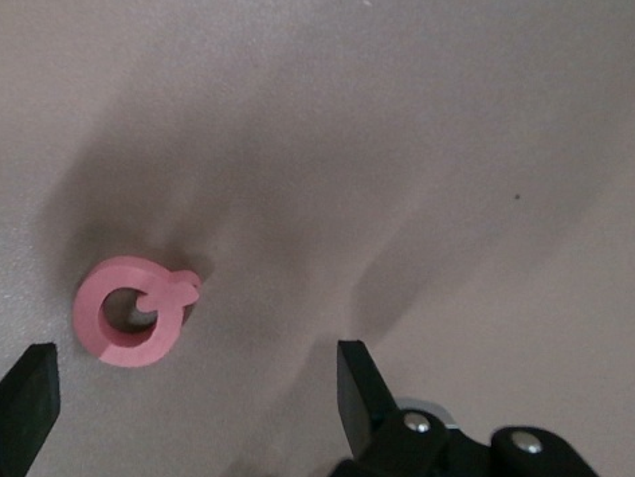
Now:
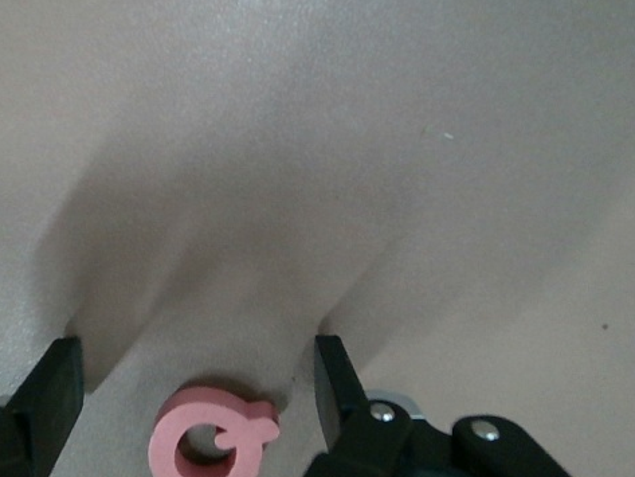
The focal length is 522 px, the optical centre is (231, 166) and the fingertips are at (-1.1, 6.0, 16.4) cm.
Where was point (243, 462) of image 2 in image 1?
[164, 325]
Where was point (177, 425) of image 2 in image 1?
[100, 288]
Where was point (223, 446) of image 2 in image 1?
[145, 310]
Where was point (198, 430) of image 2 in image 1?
[122, 296]
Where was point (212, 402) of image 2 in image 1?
[134, 267]
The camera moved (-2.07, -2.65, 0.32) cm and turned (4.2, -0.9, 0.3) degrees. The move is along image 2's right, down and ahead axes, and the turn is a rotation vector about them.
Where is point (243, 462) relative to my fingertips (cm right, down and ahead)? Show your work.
Same point in image 1: (164, 325)
Lens distortion: small
Without the rotation = (164, 325) rotated by (-4.2, 0.9, -0.3) degrees = (172, 368)
Shift in y = 368 - 462 = -94 px
Pixels from centre = 368 - 166 = 202 px
Depth = (focal length × move down - pixels from centre × move ahead) / shift = (522 × (-2.65) - 202 × 0.32) / (-94) = (-1383.3 - 64.64) / (-94) = -1447.94 / (-94) = 15.4 cm
Right of the camera = (x - centre x) × depth / focal length = (243 - 231) × 15.4 / 522 = 0.4 cm
Down from the camera = (y - centre y) × depth / focal length = (462 - 166) × 15.4 / 522 = 8.7 cm
Offset = (right, down, depth) - fingertips = (0.4, 8.7, 15.4) - (-1.1, 6.0, 16.4) = (1.5, 2.7, -1.0) cm
If I closed now, would that point be between the fingertips? no
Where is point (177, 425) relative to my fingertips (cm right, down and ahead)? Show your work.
Same point in image 1: (100, 288)
Lens distortion: small
Without the rotation = (100, 288) rotated by (-4.2, 0.9, -0.3) degrees = (107, 329)
Shift in y = 329 - 425 = -96 px
Pixels from centre = 329 - 166 = 163 px
Depth = (focal length × move down - pixels from centre × move ahead) / shift = (522 × (-2.65) - 163 × 0.32) / (-96) = (-1383.3 - 52.16) / (-96) = -1435.46 / (-96) = 15.0 cm
Right of the camera = (x - centre x) × depth / focal length = (177 - 231) × 15.0 / 522 = -1.6 cm
Down from the camera = (y - centre y) × depth / focal length = (425 - 166) × 15.0 / 522 = 7.4 cm
Offset = (right, down, depth) - fingertips = (-1.6, 7.4, 15.0) - (-1.1, 6.0, 16.4) = (-0.5, 1.4, -1.4) cm
If I closed now, would that point be between the fingertips? maybe
